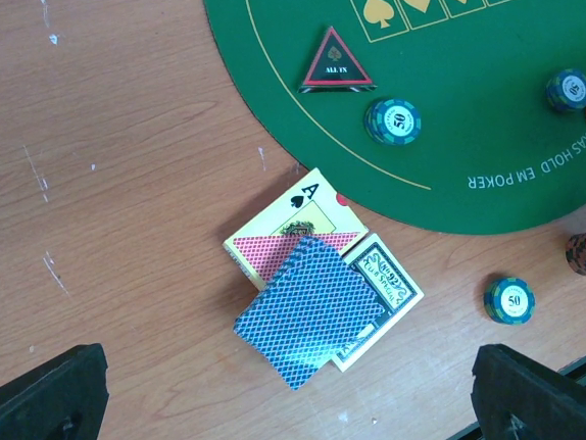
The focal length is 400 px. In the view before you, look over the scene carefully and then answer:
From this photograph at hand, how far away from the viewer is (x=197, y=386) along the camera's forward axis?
0.29 meters

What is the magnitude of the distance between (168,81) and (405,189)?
0.711 feet

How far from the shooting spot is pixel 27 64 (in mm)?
302

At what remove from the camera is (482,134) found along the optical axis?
14.56 inches

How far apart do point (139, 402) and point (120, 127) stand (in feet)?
0.68

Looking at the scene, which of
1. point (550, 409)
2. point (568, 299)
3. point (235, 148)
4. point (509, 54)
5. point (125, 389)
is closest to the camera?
point (550, 409)

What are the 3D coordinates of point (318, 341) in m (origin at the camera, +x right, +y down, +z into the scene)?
(0.017, 0.084, 0.276)

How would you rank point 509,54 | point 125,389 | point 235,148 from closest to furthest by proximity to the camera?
point 125,389
point 235,148
point 509,54

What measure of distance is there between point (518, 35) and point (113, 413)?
1.601 ft

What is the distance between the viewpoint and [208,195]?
0.31 metres

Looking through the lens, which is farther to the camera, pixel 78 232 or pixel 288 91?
pixel 288 91

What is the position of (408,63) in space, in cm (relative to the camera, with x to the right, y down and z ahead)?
(10.6, -14.2, 36.6)

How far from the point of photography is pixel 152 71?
32.0 cm

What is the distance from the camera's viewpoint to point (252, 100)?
1.087 ft

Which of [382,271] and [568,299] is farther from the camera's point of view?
[568,299]

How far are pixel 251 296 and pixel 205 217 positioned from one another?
71 mm

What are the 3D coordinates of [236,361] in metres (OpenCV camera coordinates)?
(-0.043, 0.107, 0.299)

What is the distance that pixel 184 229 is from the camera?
12.05 inches

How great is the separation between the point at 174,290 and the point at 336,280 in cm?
12.1

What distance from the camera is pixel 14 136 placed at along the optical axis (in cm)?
29.2

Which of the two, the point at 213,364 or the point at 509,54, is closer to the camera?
the point at 213,364

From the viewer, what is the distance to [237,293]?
30.6 centimetres

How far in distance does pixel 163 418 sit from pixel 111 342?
6.6cm
